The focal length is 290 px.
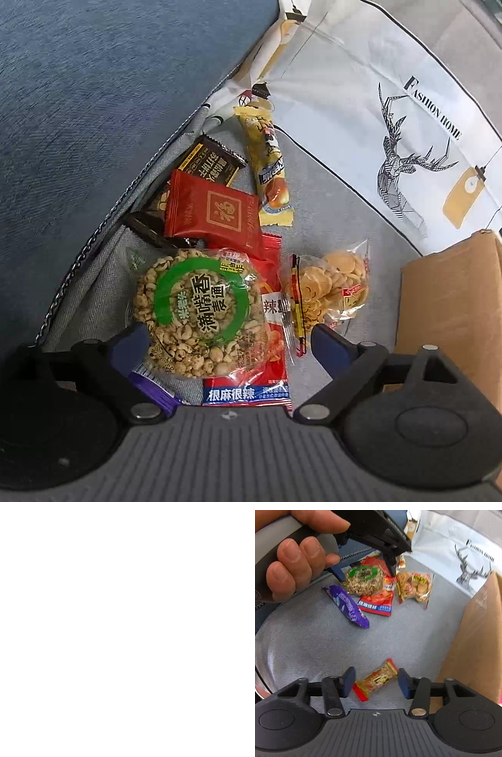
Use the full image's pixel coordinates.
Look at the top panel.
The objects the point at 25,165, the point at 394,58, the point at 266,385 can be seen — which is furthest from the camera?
the point at 394,58

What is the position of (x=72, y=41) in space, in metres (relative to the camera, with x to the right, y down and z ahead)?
(-0.059, -0.072, 0.064)

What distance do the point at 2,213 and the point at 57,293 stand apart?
3.18 inches

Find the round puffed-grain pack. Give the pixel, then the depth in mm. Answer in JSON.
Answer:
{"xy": [198, 312], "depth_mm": 165}

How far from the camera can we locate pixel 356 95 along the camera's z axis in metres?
0.358

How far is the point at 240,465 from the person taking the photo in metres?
0.045

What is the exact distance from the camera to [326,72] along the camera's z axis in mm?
350

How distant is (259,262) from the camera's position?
0.219 metres

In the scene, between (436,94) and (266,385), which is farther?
(436,94)

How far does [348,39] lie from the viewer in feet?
1.035

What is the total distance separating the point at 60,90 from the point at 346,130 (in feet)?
1.265

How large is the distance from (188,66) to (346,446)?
193 millimetres

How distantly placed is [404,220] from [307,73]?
25.3cm

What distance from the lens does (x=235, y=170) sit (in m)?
0.248

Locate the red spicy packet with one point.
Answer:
[269,348]

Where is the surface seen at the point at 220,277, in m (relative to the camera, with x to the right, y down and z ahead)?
(-0.018, 0.017, 0.174)

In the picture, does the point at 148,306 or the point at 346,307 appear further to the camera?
the point at 346,307

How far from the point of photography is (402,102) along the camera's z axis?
35.4cm

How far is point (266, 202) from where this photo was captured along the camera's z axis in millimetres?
246
